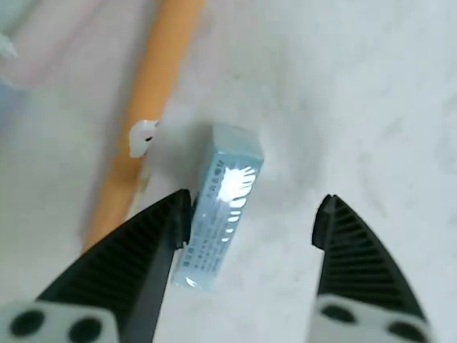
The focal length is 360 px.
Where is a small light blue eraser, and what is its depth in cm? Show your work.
Pixel: (234, 157)
Opposite edges: (195, 202), (242, 215)
Size in the image = √((242 - 195)² + (215 - 202)²) = 49 px
True size ≈ 1.7 cm
Distance from the camera = focal length × true size / size in the image = 360 × 1.7 / 49 = 12.5 cm
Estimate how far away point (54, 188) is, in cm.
14.4
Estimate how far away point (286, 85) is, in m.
0.12
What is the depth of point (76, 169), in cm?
14.0
